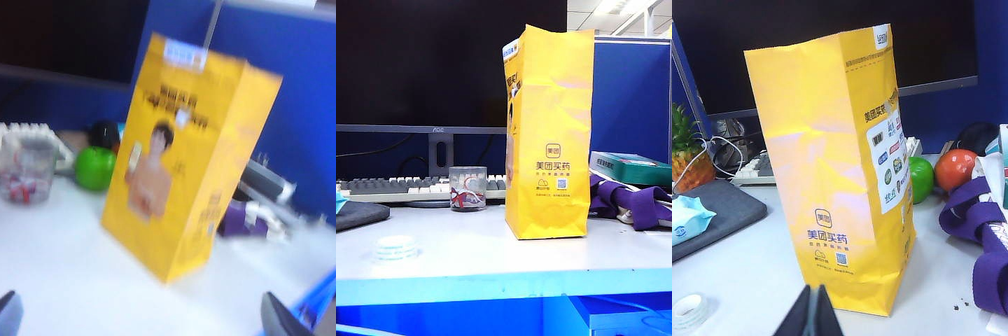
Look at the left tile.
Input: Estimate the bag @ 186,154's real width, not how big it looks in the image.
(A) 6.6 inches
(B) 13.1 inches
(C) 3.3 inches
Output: A
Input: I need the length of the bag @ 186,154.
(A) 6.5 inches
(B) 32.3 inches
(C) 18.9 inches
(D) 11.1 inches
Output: D
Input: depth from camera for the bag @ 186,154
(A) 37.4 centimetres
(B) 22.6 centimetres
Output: A
